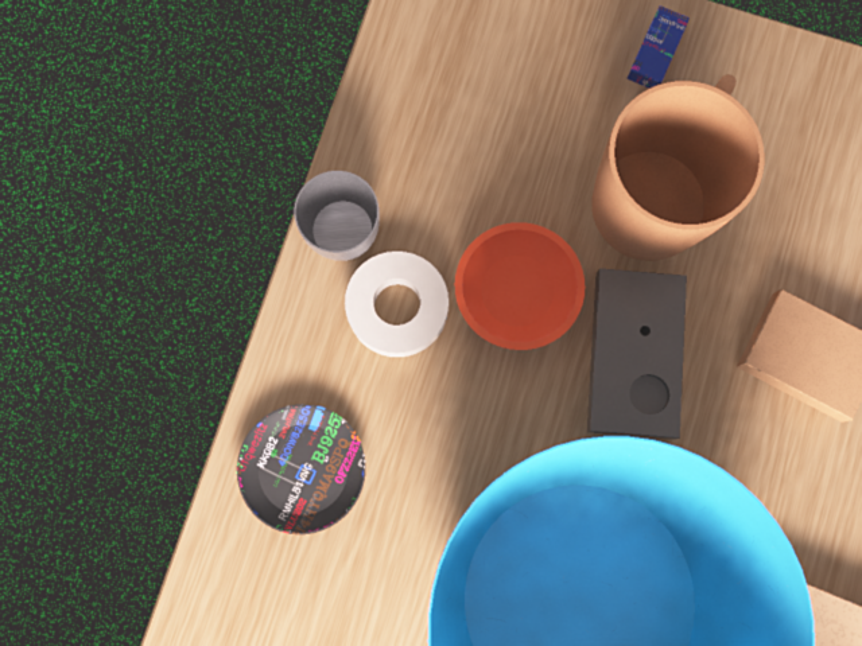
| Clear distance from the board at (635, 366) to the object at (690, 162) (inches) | 0.4 in |
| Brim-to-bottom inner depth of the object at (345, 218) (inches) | 1.8 in |
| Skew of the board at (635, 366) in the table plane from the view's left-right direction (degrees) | 85 deg |
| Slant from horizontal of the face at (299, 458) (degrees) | 0 deg |
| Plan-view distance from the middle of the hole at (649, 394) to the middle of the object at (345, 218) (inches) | 9.2 in |
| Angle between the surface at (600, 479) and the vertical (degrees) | 18 deg |
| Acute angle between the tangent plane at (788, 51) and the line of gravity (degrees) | 90 deg |
